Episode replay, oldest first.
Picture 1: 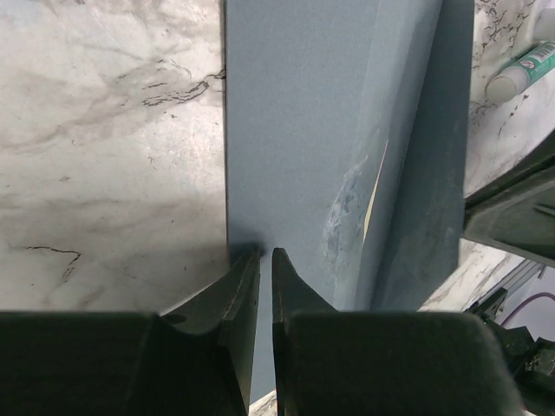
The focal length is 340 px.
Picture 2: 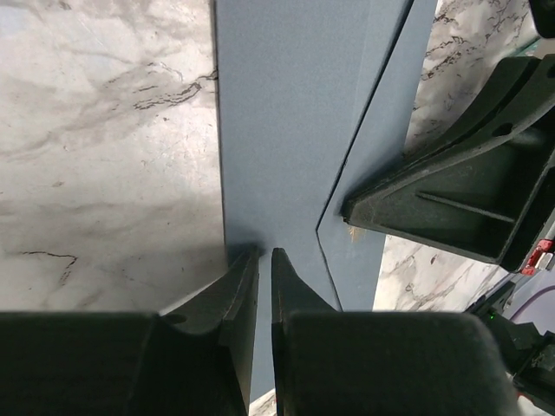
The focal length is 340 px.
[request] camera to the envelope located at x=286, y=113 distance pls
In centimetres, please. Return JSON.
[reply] {"result_cm": 13.2}
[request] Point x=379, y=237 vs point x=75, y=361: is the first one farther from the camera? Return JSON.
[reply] {"result": true}
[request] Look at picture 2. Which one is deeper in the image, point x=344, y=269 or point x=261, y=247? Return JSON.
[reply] {"result": "point x=344, y=269"}
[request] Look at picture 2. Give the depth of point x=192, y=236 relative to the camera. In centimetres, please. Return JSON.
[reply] {"result_cm": 13.0}
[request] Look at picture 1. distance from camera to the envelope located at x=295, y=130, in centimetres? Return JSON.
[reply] {"result_cm": 13.8}
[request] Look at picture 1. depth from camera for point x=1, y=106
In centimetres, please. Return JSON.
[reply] {"result_cm": 8.0}
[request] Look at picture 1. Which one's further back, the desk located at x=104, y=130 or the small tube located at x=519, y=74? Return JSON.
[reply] {"result": "small tube"}
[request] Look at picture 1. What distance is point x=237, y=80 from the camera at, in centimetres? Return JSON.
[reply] {"result_cm": 11.3}
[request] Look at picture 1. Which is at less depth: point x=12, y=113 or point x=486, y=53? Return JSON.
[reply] {"result": "point x=12, y=113"}
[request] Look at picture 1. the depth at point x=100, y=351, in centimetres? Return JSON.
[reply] {"result_cm": 3.2}
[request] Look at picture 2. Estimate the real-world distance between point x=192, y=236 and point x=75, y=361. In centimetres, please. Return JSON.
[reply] {"result_cm": 10.0}
